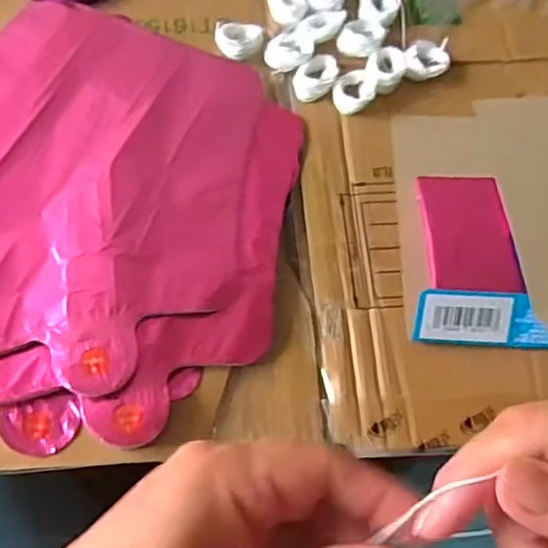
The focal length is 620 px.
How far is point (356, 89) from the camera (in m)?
0.379
